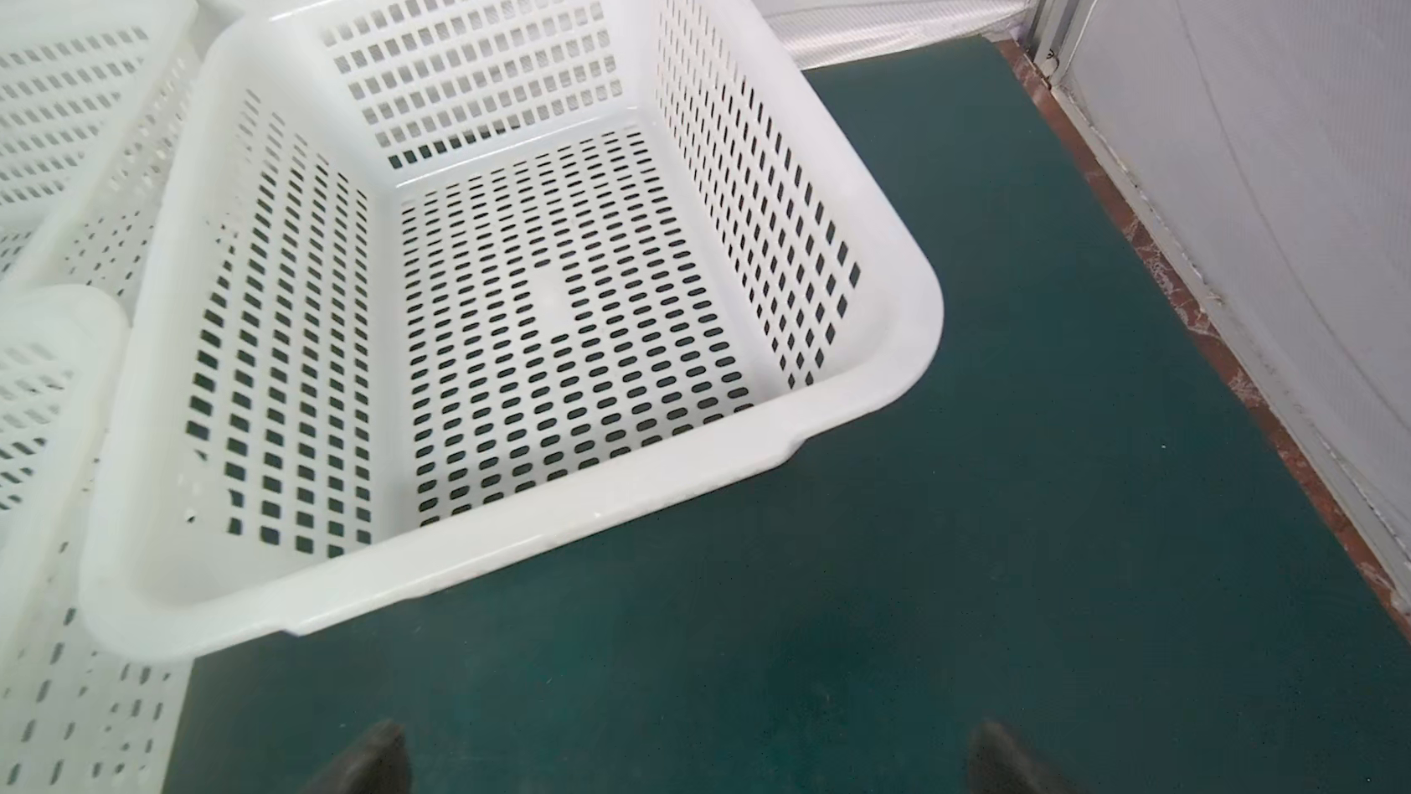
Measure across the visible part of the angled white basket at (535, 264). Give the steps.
Physical span ≈ 26.6 cm
Opposite edges: (122, 383), (833, 123)
Apparent span = √((833 − 122)² + (383 − 123)²) = 757 px
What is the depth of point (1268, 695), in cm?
20.0
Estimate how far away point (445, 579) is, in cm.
15.3
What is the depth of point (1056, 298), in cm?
28.9
